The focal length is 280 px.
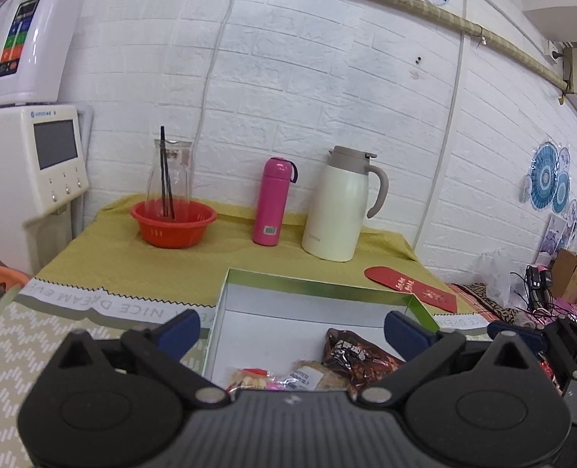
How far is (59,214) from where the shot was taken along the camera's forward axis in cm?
47.3

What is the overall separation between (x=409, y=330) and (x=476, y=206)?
935 millimetres

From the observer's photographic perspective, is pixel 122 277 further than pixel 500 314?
No

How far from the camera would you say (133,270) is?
0.421 meters

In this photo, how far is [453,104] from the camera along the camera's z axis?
0.678 m

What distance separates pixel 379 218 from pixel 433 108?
0.369 meters

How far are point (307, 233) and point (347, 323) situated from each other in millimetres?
304

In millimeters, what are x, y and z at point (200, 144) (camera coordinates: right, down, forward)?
(-207, -210, 622)

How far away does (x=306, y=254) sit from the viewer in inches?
25.89

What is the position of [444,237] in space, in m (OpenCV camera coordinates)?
(0.512, 0.007, 0.836)

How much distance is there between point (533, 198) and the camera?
2.844 ft

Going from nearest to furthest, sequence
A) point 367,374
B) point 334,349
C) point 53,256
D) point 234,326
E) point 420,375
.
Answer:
point 420,375
point 367,374
point 334,349
point 234,326
point 53,256

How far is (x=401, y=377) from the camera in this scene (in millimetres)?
65

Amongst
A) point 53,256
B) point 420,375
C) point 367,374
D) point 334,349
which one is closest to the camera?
point 420,375

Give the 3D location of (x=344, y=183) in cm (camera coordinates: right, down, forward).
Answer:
(12.2, -11.1, 60.5)

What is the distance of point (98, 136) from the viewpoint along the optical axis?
21.92 inches

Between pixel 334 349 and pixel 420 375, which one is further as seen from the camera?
pixel 334 349

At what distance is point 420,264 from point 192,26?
34.24 inches

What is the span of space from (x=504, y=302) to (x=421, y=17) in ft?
3.065

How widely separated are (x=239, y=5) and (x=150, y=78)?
0.274m

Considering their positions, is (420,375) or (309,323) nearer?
(420,375)

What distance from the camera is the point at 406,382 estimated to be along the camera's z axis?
62 mm

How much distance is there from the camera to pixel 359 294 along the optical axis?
38.7 cm
